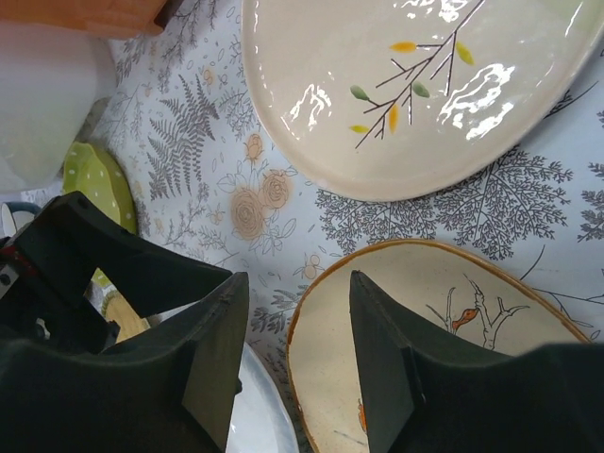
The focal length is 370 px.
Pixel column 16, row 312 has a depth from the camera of 192 mm.
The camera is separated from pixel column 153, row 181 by 407 mm.
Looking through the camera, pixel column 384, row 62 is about 202 mm away.
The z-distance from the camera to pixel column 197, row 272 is 256 mm.
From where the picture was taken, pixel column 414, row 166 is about 198 mm away.
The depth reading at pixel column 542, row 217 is 171 mm.
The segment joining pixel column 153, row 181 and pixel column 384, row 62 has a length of 295 mm.
